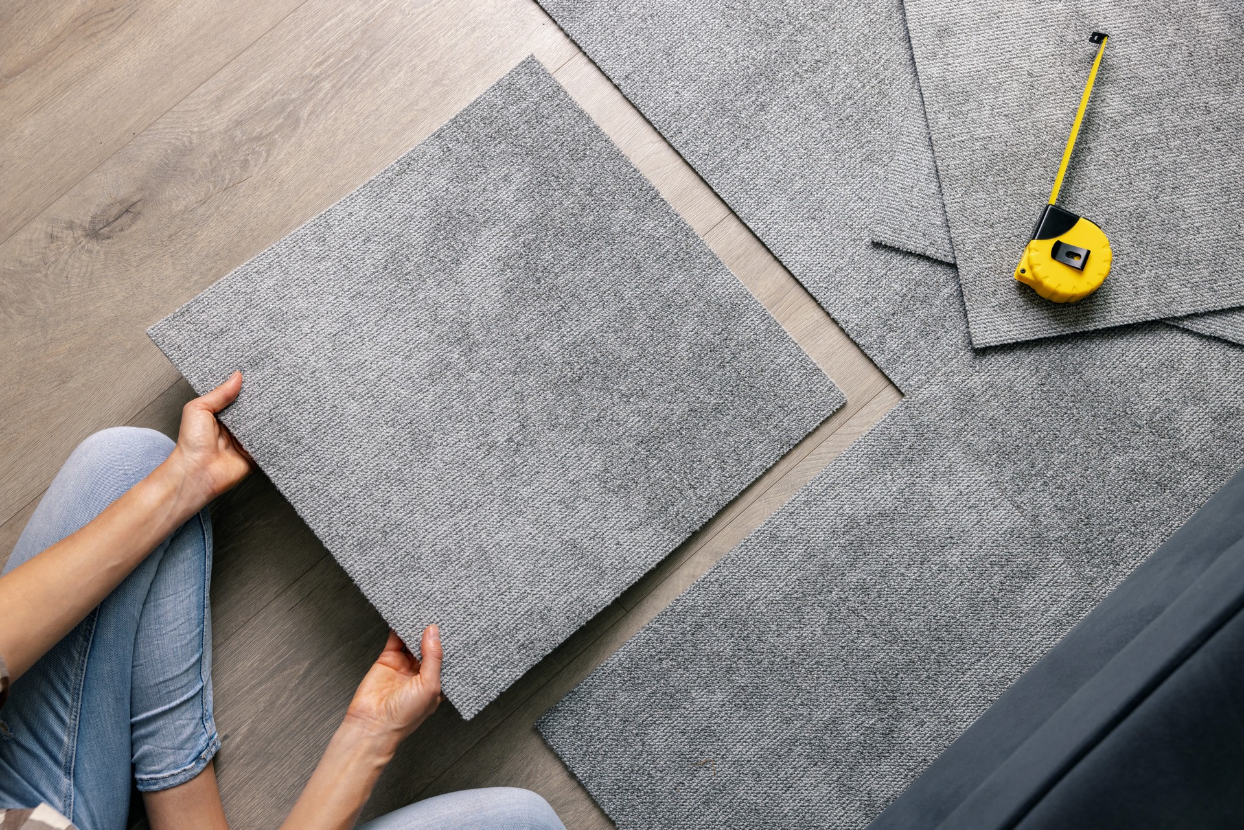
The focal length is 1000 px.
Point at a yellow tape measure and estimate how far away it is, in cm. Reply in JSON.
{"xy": [1065, 233], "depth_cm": 100.4}
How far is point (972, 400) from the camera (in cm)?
101.4
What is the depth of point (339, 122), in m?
1.042
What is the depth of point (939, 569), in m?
0.996
